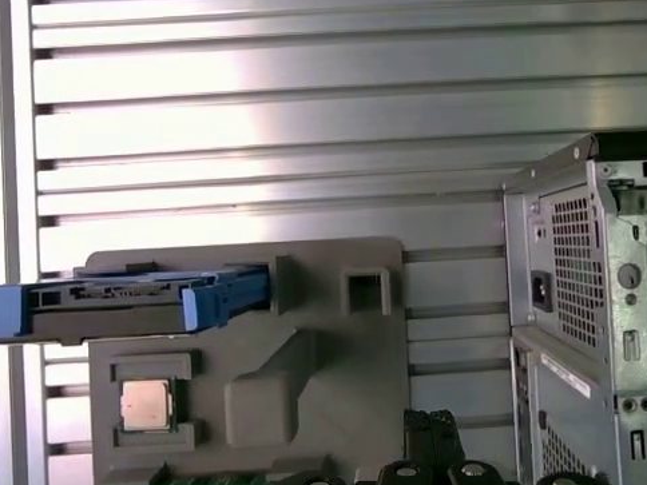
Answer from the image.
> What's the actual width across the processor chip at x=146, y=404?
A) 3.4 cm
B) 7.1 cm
A
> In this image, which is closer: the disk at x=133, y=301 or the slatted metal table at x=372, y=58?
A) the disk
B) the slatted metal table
A
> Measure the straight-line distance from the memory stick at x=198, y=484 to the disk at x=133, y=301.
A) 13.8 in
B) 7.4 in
B
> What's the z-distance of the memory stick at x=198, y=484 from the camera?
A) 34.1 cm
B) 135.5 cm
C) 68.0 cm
A
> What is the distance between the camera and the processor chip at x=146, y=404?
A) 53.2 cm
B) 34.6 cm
B
